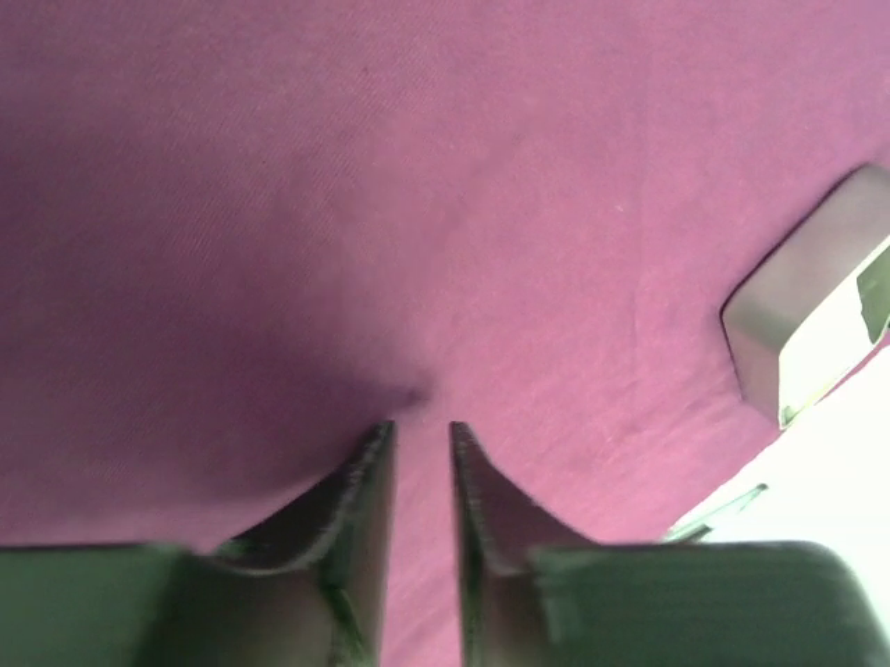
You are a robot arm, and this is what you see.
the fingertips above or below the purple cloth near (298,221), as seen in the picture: below
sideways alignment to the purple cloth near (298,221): left 2.0 cm
